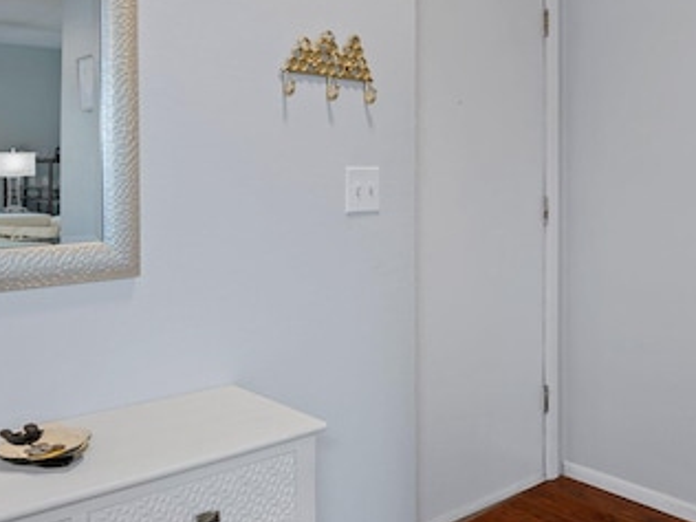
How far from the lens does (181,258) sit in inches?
60.9

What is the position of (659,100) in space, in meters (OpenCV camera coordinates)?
(1.13, -0.59, 2.70)

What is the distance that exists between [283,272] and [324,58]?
52 cm

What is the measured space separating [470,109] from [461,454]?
124 cm

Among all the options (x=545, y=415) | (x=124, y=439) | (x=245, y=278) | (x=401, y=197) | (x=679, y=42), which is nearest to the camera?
(x=124, y=439)

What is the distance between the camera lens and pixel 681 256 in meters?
2.70

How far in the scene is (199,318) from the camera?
1.59 m

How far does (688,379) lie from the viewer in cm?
272

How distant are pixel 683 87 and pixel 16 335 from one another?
2325mm

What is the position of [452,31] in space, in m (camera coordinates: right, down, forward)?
(0.37, -0.81, 2.55)

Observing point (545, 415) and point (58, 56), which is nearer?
point (58, 56)

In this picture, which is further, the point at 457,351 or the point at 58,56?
the point at 457,351

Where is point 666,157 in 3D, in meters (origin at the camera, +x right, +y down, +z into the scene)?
(1.15, -0.38, 2.70)

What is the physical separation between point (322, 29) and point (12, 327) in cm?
95

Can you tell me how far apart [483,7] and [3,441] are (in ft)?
7.04

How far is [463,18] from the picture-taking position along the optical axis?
2.58m

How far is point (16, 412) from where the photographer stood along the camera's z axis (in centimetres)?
135

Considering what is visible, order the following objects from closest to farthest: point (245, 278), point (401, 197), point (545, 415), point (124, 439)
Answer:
point (124, 439), point (245, 278), point (401, 197), point (545, 415)

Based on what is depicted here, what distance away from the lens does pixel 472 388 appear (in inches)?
109

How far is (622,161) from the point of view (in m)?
2.82

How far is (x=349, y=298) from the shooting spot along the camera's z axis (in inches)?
74.0

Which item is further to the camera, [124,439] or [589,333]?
[589,333]

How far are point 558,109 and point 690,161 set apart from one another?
1.82ft
